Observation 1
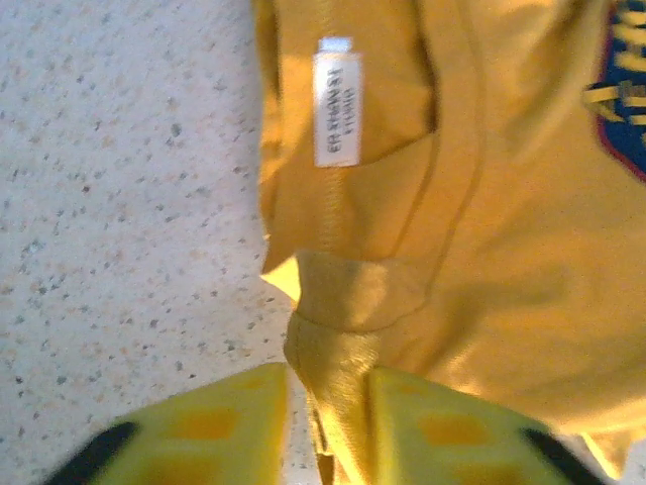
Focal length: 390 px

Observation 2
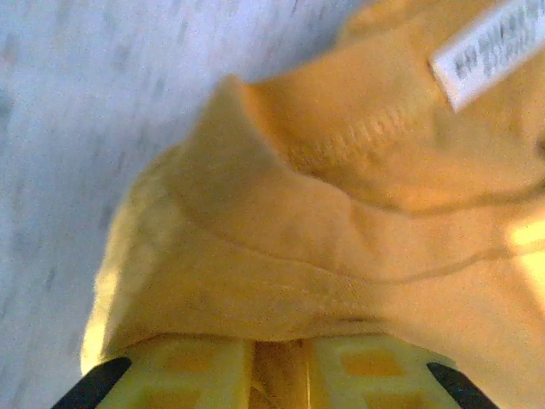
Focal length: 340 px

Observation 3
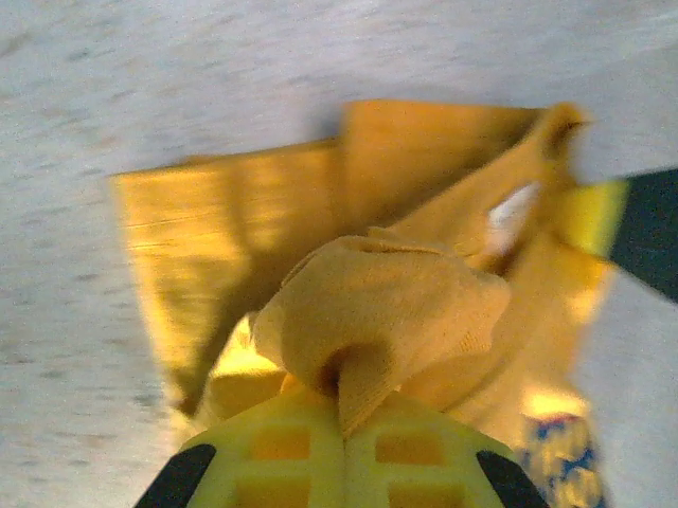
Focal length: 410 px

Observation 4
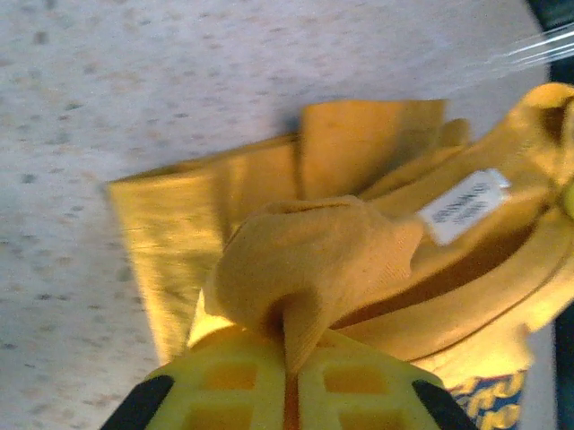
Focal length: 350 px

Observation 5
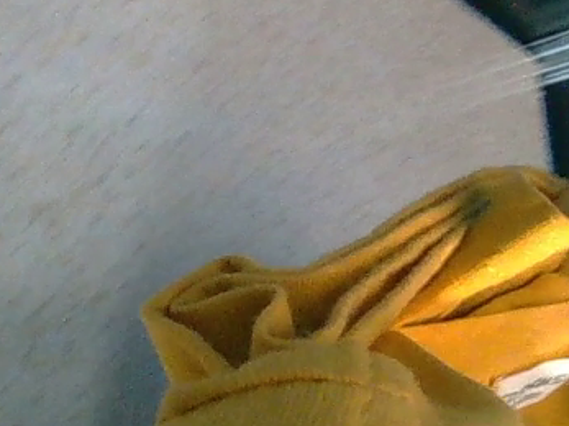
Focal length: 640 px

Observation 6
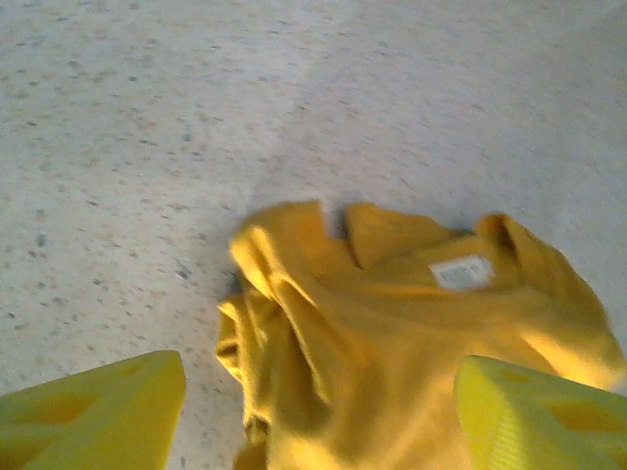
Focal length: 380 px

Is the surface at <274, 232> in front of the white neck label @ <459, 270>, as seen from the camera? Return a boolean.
True
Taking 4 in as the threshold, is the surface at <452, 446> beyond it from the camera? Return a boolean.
True
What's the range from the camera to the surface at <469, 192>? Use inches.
12.4 in.
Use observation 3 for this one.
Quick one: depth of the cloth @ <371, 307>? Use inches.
3.4 in.
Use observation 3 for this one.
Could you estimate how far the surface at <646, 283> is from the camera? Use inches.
6.6 in.
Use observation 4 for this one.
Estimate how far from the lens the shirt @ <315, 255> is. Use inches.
3.4 in.
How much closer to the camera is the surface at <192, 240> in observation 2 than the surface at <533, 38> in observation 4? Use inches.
16.9 in.
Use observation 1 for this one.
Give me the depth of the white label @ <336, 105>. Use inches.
5.5 in.
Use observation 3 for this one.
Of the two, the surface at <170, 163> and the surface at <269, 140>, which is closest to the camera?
The surface at <170, 163>.
